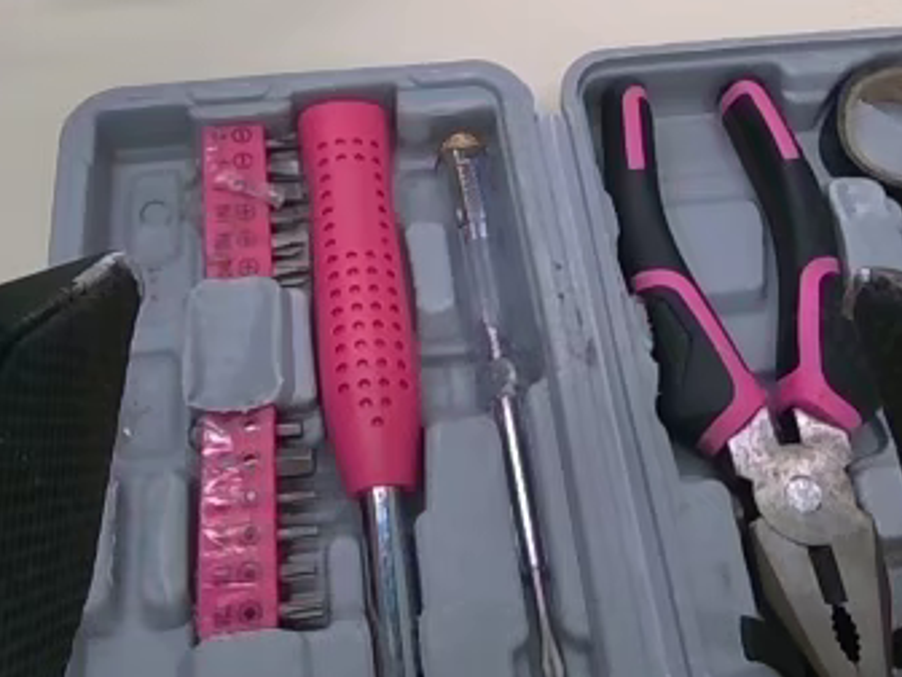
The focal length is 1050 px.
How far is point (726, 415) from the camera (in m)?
0.226
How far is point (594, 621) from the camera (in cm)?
20.4
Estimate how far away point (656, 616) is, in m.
0.203
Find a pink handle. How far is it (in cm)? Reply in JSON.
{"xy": [363, 331], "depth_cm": 23.5}
